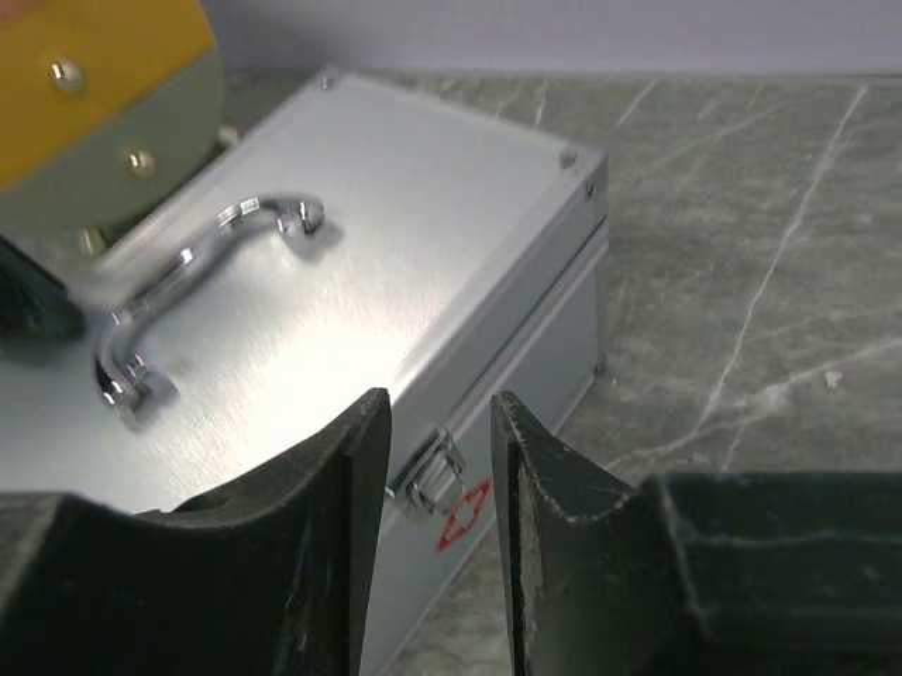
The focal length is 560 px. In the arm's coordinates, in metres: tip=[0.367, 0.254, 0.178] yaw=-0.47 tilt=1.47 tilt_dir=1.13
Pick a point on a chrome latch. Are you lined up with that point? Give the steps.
Chrome latch: at (427, 489)
Where the gripper would land, going straight down: (531, 541)
Error right in the image: about -0.022 m
Error up in the image: about -0.008 m (measured in the arm's xy plane; from this camera angle, the point appears above the landing spot)
Image right, in the arm's axes = (cos(yaw), sin(yaw)) = (cos(-0.47), sin(-0.47)) = (0.892, -0.453)
Image up, in the arm's axes = (-sin(yaw), cos(yaw)) = (0.453, 0.892)
Move = error right * image right + error up * image up = -0.022 * (0.892, -0.453) + (-0.008) * (0.453, 0.892) = (-0.023, 0.003) m
New position = tip + move = (0.367, 0.254) + (-0.023, 0.003) = (0.344, 0.257) m
Distance to move = sqrt((-0.023)^2 + 0.003^2) = 0.023 m
Lined up (within 0.02 m)? 0.023 >= 0.02, so no
